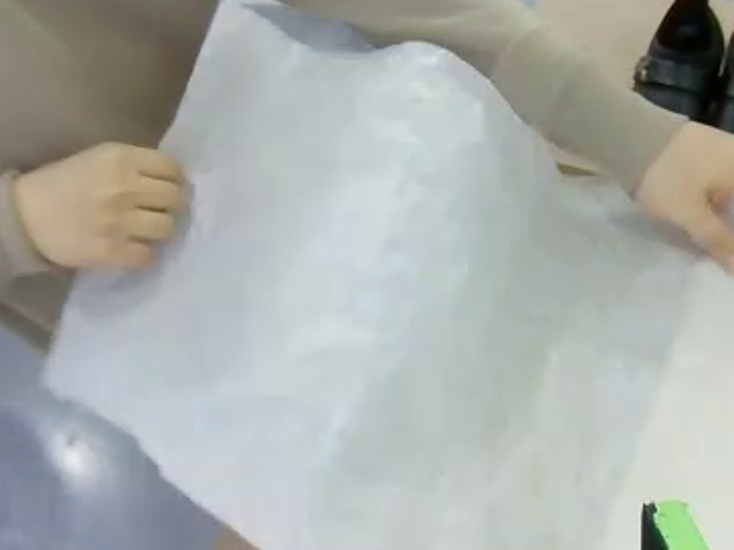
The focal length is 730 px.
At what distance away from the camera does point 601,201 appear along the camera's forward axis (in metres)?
0.54

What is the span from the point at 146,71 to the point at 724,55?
534mm

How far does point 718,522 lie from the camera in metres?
0.39

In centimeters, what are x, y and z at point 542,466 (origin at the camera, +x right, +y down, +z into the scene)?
(11.1, 12.0, 44.5)

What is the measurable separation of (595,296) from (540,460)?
0.420 ft

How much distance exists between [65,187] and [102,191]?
2.9 centimetres

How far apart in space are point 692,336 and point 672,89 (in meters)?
0.27

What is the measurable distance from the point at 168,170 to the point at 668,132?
0.34 m

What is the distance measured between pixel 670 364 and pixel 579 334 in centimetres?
6.7

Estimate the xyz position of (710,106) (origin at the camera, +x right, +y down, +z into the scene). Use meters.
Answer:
(0.321, -0.162, 0.628)

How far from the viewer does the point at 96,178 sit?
45.4 centimetres

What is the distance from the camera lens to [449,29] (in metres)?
0.51

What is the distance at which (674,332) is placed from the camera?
47.0 centimetres

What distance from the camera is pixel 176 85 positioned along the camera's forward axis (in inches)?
22.69

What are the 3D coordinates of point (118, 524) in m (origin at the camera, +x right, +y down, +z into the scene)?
(-0.615, 0.607, 1.665)

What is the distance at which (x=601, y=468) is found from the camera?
0.44 metres

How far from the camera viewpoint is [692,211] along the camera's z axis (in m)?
0.47

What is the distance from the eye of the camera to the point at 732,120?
1.939 ft
